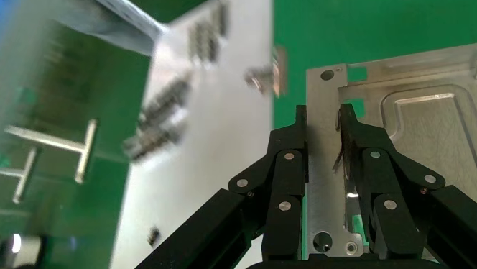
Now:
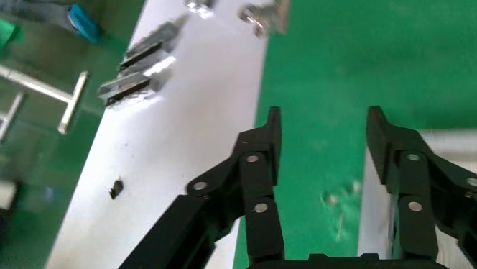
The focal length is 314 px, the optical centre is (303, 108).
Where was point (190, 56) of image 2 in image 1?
[202, 109]
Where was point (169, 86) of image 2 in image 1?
[187, 137]
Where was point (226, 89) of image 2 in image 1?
[239, 136]
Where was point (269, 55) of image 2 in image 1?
[274, 108]
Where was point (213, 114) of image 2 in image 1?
[230, 159]
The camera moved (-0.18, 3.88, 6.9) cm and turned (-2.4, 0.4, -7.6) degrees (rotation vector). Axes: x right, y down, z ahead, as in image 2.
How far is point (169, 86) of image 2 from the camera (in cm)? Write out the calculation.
Same point in image 1: (187, 137)
Lens distortion: small
With the camera's turn undone = (187, 137) rotated by (2.4, -0.4, 7.6) degrees = (183, 108)
Disparity in y = 108 − 86 = 22 px
Pixels from centre = 108 − 108 = 0 px
Depth = (focal length × move down − pixels from centre × move ahead) / disparity = (314 × 3.88 − 0 × 6.9) / 22 = (1218.32 − 0) / 22 = 1218.32 / 22 = 55.4 cm
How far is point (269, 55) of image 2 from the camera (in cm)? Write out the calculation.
Same point in image 1: (274, 108)
Lens distortion: small
With the camera's turn undone = (274, 108) rotated by (2.4, -0.4, 7.6) degrees = (273, 91)
Disparity in y = 91 − 55 = 36 px
Pixels from centre = 91 − 108 = -17 px
Depth = (focal length × move down − pixels from centre × move ahead) / disparity = (314 × 3.88 − (-17) × 6.9) / 36 = (1218.32 − (-117.3)) / 36 = 1335.62 / 36 = 37.1 cm
